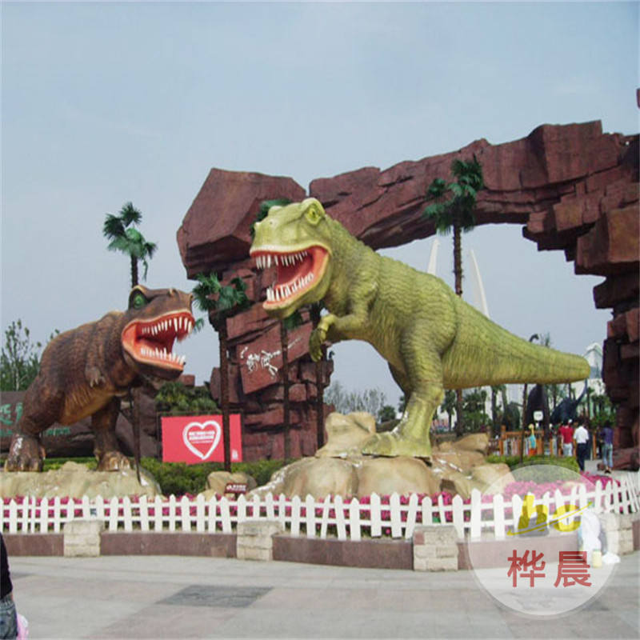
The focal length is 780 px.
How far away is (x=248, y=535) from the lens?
7.94 metres

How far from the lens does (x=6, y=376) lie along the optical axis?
33.3 m

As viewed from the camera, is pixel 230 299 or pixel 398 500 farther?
pixel 230 299

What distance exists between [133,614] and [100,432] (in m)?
5.62

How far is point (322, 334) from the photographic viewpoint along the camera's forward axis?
370 inches

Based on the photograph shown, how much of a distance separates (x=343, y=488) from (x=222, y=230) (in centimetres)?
1886

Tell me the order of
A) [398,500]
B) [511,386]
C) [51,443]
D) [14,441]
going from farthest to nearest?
1. [511,386]
2. [51,443]
3. [14,441]
4. [398,500]

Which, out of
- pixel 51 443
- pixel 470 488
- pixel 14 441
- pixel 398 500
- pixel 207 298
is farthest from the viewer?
pixel 51 443

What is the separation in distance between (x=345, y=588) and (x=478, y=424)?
4550 centimetres

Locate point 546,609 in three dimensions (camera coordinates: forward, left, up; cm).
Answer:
(547, -159, -202)

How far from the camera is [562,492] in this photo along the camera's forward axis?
8.34 meters

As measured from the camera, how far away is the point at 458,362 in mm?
10039

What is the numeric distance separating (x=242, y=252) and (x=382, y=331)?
18.2m

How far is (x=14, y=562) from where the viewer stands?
334 inches

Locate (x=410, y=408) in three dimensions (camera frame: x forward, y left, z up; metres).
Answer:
(9.48, -1.10, -1.07)

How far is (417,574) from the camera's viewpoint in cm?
684

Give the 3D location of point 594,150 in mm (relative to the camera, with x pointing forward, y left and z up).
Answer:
(23688, -8299, 5125)

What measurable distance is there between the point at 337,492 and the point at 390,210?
18.8 metres

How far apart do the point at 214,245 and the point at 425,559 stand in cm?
2112

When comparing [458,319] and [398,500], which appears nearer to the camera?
[398,500]

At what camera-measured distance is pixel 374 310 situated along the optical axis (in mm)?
9664

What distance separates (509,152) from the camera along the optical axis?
25.0 m

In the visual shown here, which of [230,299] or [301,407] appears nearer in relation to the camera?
[230,299]
